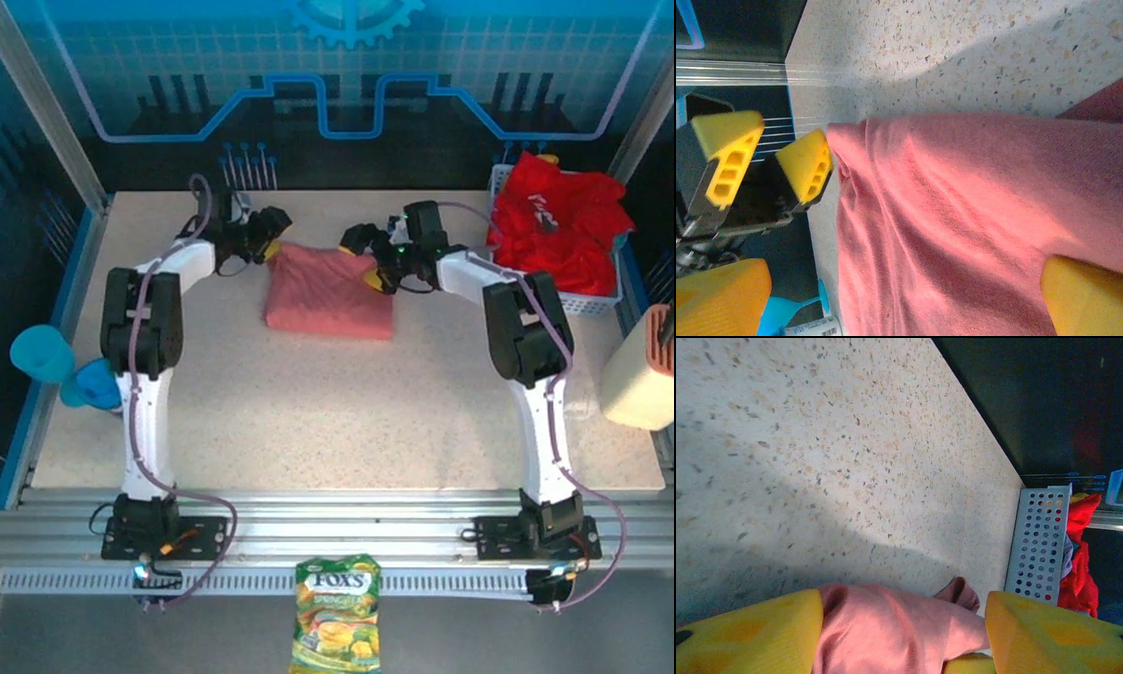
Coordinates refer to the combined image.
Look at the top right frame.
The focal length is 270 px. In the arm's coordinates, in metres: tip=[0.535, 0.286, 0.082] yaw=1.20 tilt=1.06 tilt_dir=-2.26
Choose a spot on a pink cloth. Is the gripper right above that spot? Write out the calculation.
Pink cloth: at (955, 224)
Going straight down, the gripper lands at: (991, 243)
Gap right in the picture ≈ -0.017 m
Gap up in the picture ≈ 0.003 m
Picture right, in the arm's axes = (cos(yaw), sin(yaw)) = (cos(1.20), sin(1.20)) = (0.362, 0.932)
Picture up, in the arm's axes = (-sin(yaw), cos(yaw)) = (-0.932, 0.362)
Move = gap right × picture right + gap up × picture up = -0.017 × (0.362, 0.932) + 0.003 × (-0.932, 0.362) = (-0.009, -0.015) m
New position = tip + move = (0.535, 0.286) + (-0.009, -0.015) = (0.526, 0.271) m
Distance to move = √((-0.009)² + (-0.015)²) = 0.017 m
Lined up (within 0.02 m)? 0.017 < 0.02, so yes
